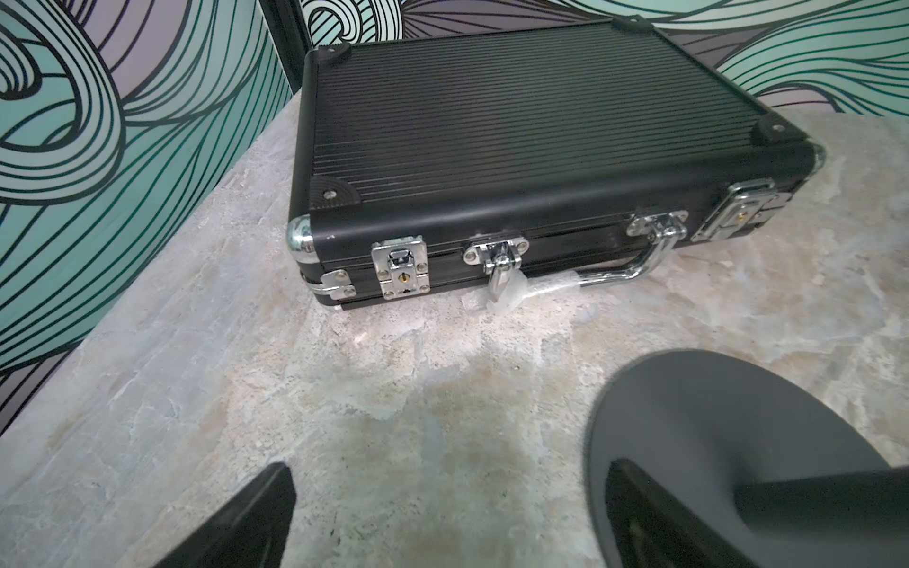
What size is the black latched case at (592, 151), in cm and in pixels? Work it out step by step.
Real size ≈ 29.1 cm
Edge pixels: (292, 182), (800, 131)
Size in the image = √((800 − 292)² + (182 − 131)²) = 511 px
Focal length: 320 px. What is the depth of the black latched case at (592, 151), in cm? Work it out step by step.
Depth = focal length × real size ÷ size in the image = 320 × 29.1 ÷ 511 = 18.2 cm
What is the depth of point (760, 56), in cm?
31.6
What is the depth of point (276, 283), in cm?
21.1
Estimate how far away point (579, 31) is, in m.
0.273
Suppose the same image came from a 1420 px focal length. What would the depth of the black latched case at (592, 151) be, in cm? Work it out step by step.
Depth = focal length × real size ÷ size in the image = 1420 × 29.1 ÷ 511 = 80.9 cm
